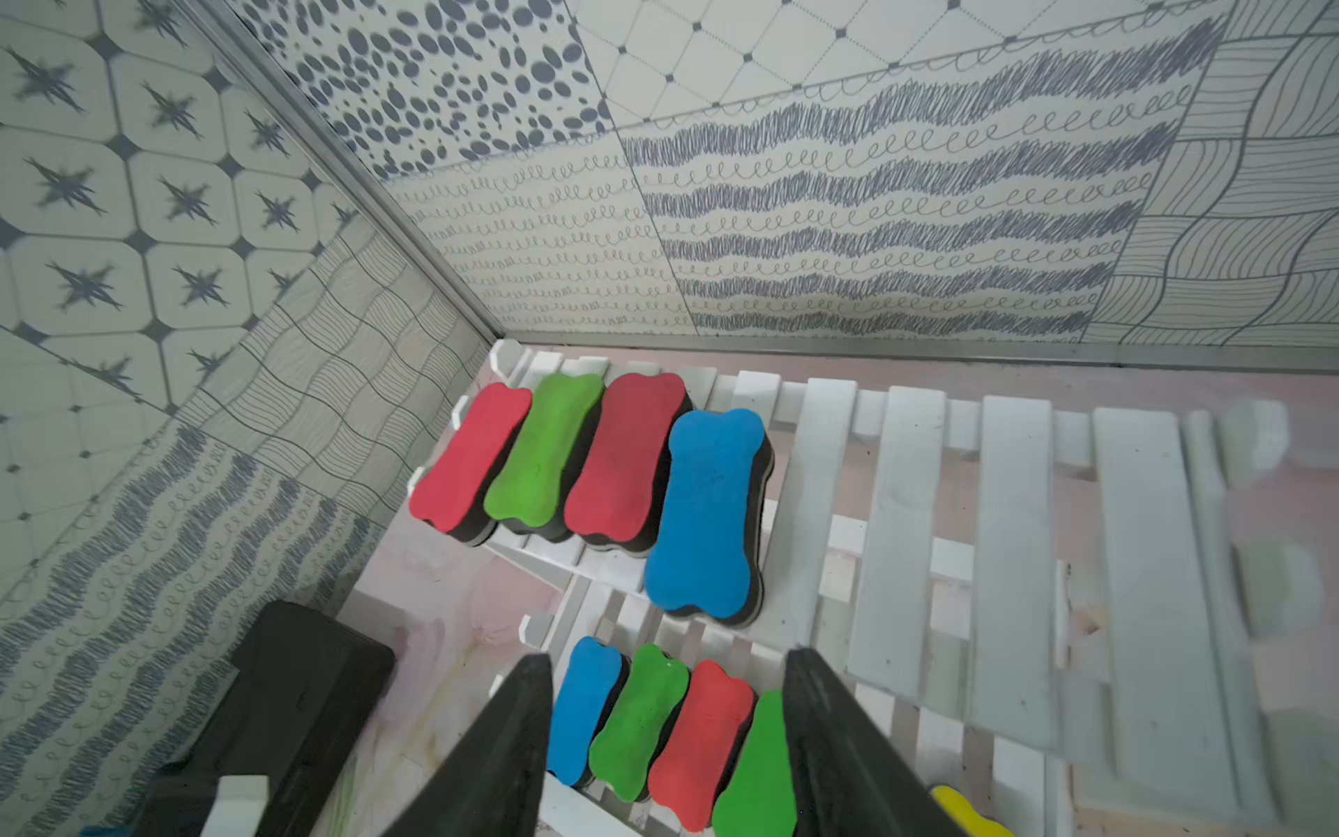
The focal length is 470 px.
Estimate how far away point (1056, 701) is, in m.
0.12
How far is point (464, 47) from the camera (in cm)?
43.5
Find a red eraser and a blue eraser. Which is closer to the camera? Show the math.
Red eraser: at (626, 457), depth ≈ 18.7 cm
Blue eraser: at (706, 515), depth ≈ 16.2 cm
Comparison: 16.2 < 18.7
Answer: blue eraser
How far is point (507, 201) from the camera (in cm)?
57.2
